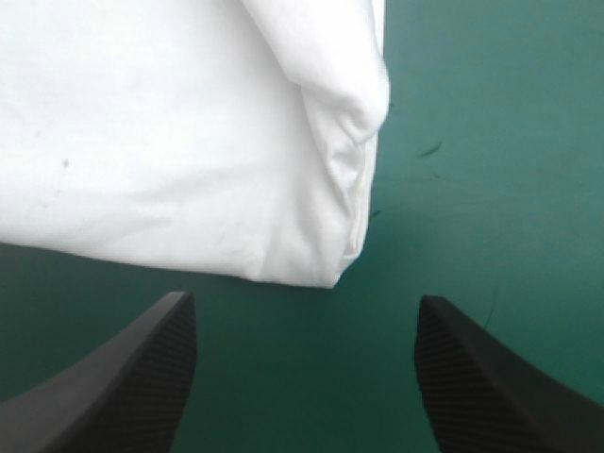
Operator: 3.2in — is pixel (406,412) closer than that to the camera? (Y/N)
Robot: N.
Operator: From this vantage point, how far off is pixel (495,78), in inches? Round it. Digits only.
Robot: 7
Operator: Depth to pixel (561,293), please. In inches, please. Round it. Digits only.
Robot: 7
Operator: Camera-to-pixel (277,196) range, in inches? Round it. Digits only.
Robot: 7
Operator: Pixel (265,47) is how far from the camera, in inches? Round it. Digits only.
Robot: 7
